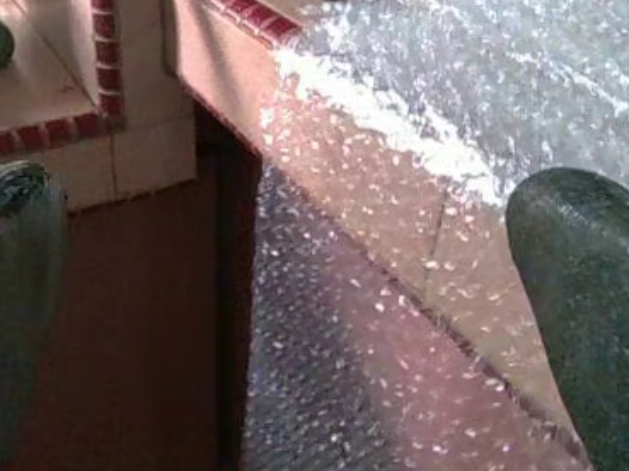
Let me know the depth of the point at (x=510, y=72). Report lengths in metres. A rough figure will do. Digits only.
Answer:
0.27
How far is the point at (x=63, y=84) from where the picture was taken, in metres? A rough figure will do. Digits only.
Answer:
0.49
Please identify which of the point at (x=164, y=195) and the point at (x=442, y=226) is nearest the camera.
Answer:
point at (x=442, y=226)
